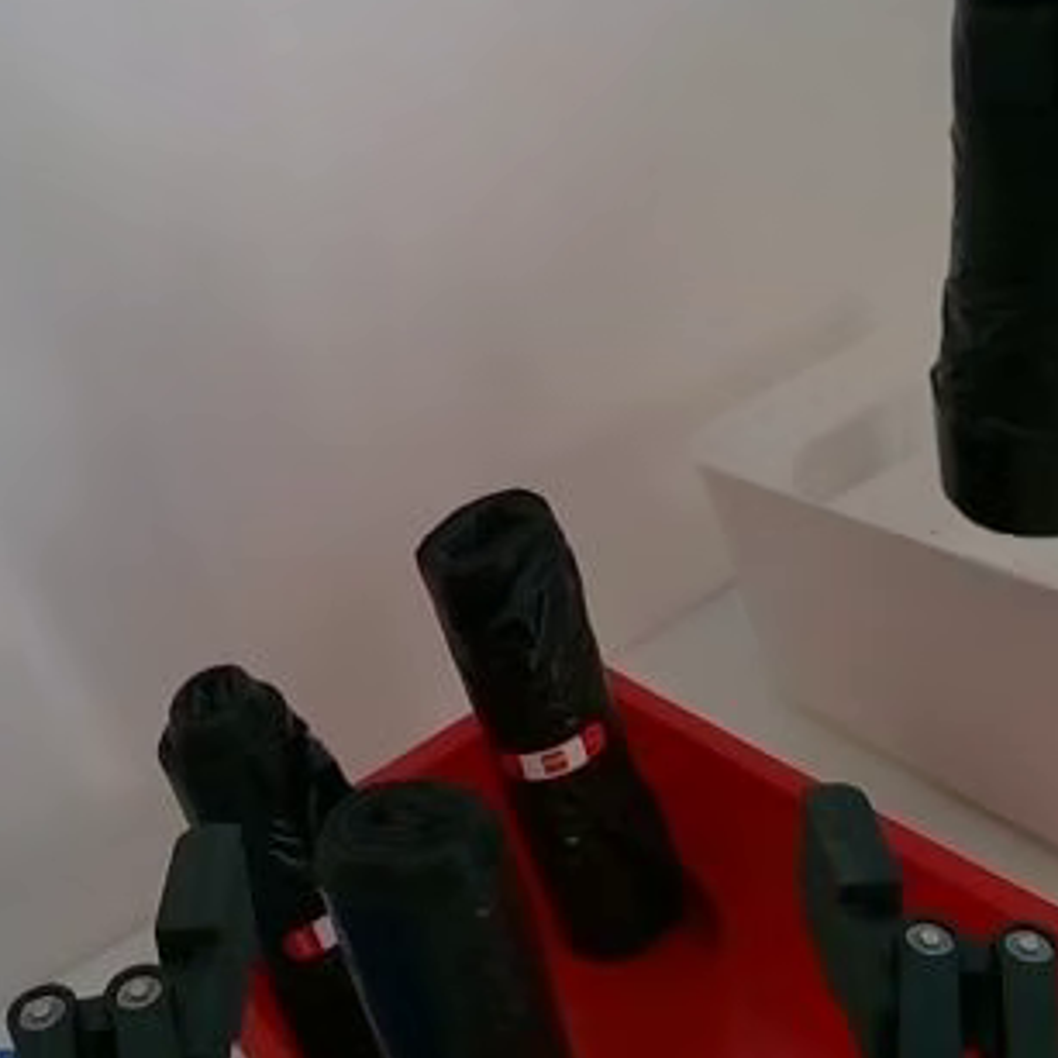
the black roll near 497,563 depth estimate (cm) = 40
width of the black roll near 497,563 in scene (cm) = 4
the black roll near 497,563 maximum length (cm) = 16
